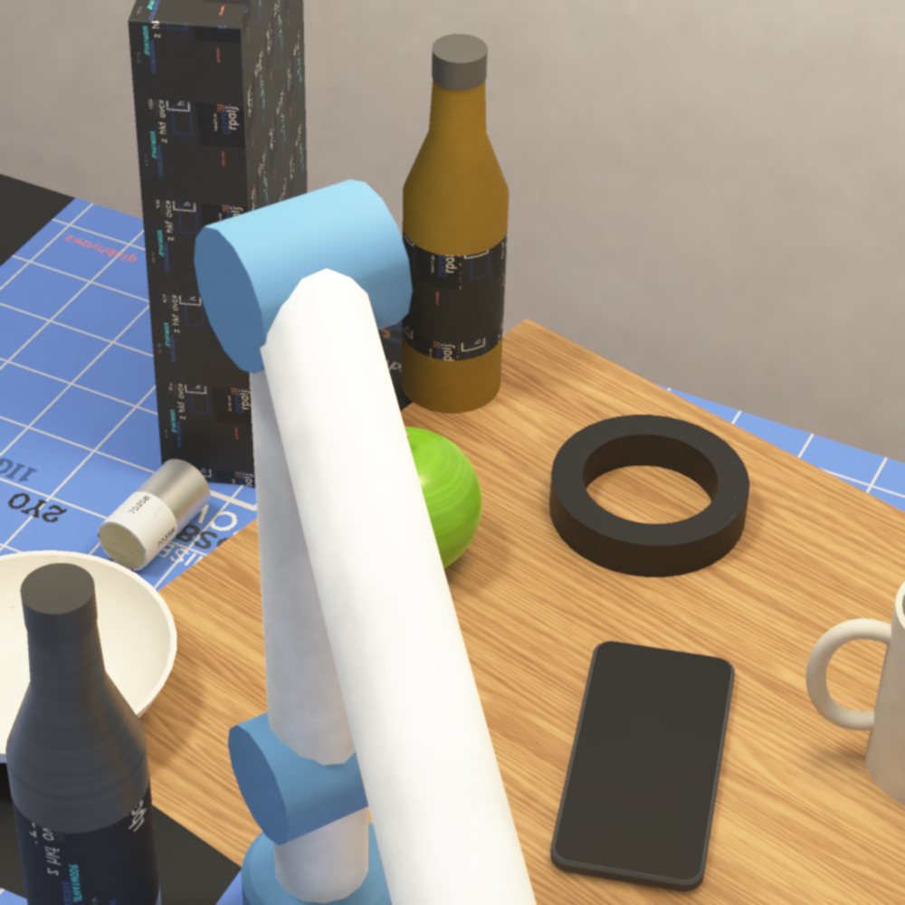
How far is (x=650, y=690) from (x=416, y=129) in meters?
0.714

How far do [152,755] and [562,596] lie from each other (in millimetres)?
243

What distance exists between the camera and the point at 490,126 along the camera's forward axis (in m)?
1.805

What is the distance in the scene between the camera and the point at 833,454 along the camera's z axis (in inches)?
55.17

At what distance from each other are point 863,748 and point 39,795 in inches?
17.29

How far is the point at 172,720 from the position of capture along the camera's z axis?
1.231m

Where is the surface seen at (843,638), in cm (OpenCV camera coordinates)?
(19.0, 9.0, 116.5)

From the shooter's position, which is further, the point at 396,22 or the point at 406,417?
the point at 396,22

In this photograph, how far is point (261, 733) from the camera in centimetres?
104.1

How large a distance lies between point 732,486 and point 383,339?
0.836ft

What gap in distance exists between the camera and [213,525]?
1344 millimetres

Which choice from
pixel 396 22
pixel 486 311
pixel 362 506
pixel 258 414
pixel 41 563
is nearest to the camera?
pixel 362 506

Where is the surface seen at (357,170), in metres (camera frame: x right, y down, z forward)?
(-0.075, -0.222, 1.892)

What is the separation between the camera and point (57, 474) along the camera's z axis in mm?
1373

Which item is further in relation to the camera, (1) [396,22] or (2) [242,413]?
(1) [396,22]

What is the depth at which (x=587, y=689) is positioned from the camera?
4.077 ft

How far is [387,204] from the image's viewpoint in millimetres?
1898

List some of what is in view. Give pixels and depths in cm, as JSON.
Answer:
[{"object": "box", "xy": [204, 174], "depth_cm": 123.1}]
